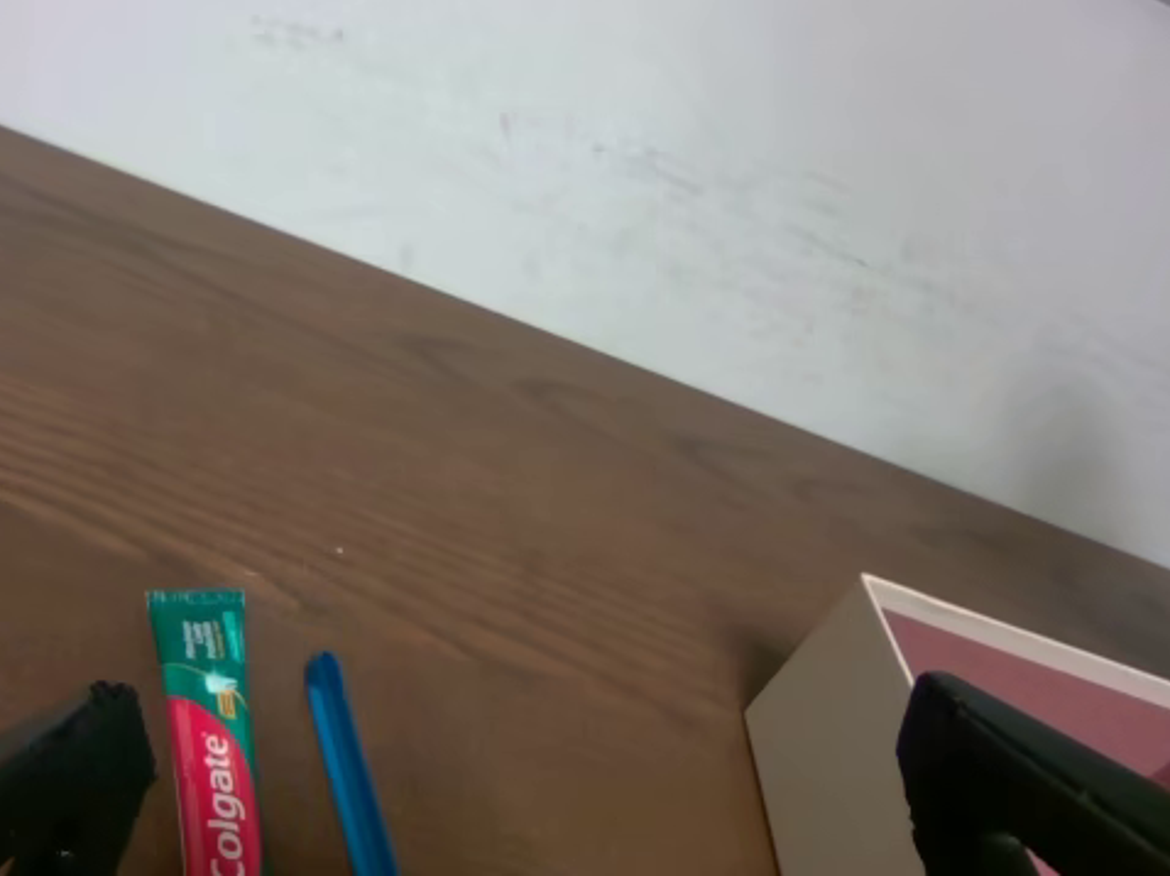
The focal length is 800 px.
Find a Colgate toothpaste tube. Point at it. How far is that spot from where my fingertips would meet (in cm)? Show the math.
Where the fingertips would meet: at (498, 719), depth ≈ 9.5 cm
Colgate toothpaste tube: at (197, 617), depth ≈ 28.3 cm
Ahead = object depth − fingertip depth = 28.3 − 9.5 = 18.8 cm
Right of the fingertips ≈ -10.9 cm
Down from the fingertips ≈ 3.0 cm
Straight-line distance = √(ahead² + right² + down²) = √(18.8² + (-10.9)² + 3.0²) = 21.9 cm
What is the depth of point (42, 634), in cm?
26.8
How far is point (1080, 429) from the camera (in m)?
0.65
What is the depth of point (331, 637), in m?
0.31
